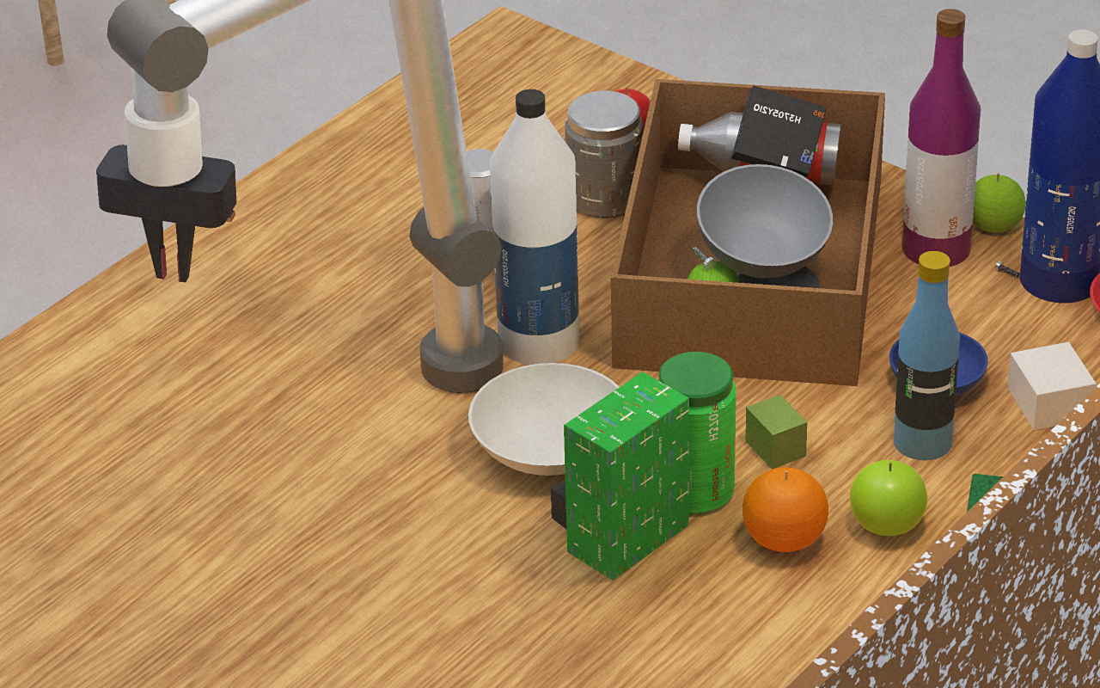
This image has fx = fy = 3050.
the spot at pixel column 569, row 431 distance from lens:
2.9 m
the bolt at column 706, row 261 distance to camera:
3.2 m
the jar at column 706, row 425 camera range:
3.0 m
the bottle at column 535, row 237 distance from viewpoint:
3.1 m
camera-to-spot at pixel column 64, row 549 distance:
3.0 m
